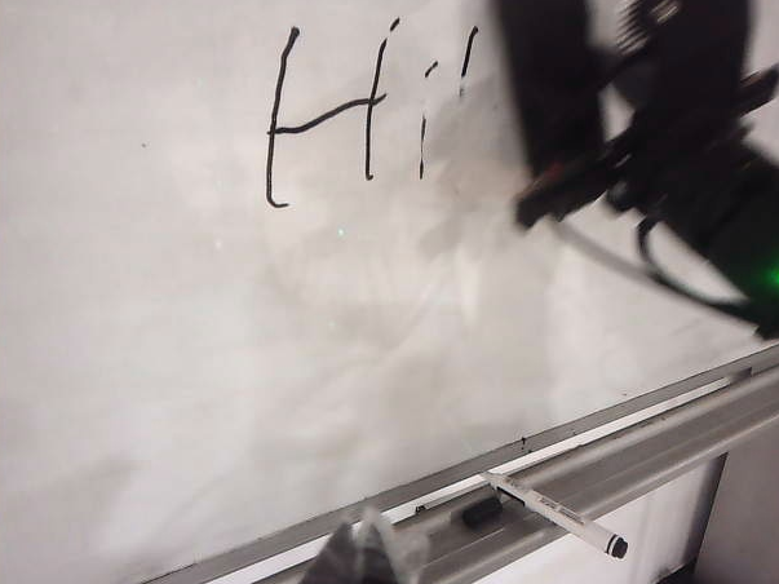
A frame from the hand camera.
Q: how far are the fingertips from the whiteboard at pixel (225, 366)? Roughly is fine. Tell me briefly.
Straight-line range from the fingertips to the whiteboard: 269 mm.
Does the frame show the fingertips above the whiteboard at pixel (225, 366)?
No.
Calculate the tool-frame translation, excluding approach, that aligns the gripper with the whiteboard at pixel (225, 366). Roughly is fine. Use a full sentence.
The sideways and vertical offset from the gripper's axis to the whiteboard at pixel (225, 366) is 101 mm left and 119 mm down.
